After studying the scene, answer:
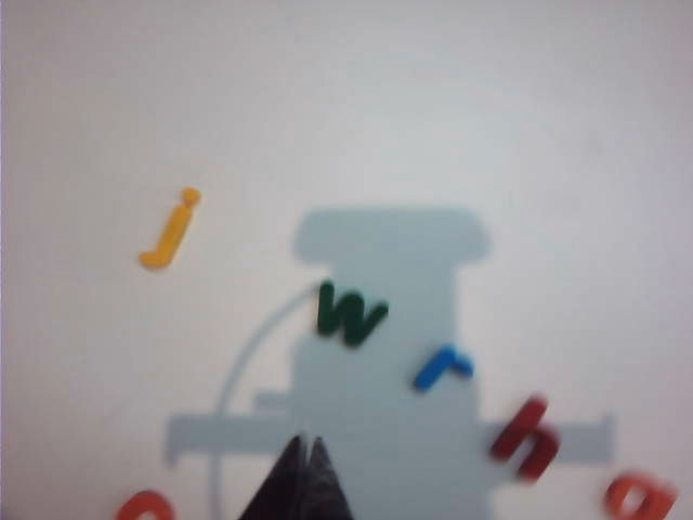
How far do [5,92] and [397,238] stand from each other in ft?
0.700

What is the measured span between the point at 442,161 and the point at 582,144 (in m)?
0.065

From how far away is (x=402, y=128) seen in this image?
237 millimetres

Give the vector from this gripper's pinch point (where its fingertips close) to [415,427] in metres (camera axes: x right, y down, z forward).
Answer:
(0.036, 0.035, 0.116)

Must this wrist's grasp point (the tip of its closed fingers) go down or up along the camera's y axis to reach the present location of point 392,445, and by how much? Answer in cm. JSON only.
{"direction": "down", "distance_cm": 4.3}

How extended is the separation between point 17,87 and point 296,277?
176mm

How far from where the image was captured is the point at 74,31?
25.5 centimetres

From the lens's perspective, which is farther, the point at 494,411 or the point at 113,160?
the point at 113,160

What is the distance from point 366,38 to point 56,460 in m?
0.246

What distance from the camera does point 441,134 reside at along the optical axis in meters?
0.235

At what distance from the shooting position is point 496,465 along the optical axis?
0.207 m

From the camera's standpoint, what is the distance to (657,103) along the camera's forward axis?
0.233 metres

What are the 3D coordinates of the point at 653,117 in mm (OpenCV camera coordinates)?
(141, -66, 231)

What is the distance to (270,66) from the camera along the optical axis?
247 mm

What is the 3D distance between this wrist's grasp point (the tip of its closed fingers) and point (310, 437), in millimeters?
126

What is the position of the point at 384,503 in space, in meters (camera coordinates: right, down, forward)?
(0.014, 0.103, 0.208)

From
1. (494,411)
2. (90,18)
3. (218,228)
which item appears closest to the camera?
(494,411)

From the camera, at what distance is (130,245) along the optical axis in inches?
9.21

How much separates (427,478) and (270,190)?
0.480ft

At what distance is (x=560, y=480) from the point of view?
0.204m

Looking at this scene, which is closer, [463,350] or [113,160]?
[463,350]

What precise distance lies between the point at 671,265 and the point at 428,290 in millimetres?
106

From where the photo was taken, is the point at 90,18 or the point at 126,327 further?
the point at 90,18

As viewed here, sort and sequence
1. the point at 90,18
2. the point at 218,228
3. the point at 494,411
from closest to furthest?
1. the point at 494,411
2. the point at 218,228
3. the point at 90,18

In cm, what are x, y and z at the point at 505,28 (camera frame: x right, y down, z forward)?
(7.5, -11.4, 24.5)

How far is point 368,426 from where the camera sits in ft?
0.700

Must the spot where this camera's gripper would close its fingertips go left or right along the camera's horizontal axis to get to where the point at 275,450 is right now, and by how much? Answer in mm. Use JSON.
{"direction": "left", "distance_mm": 25}
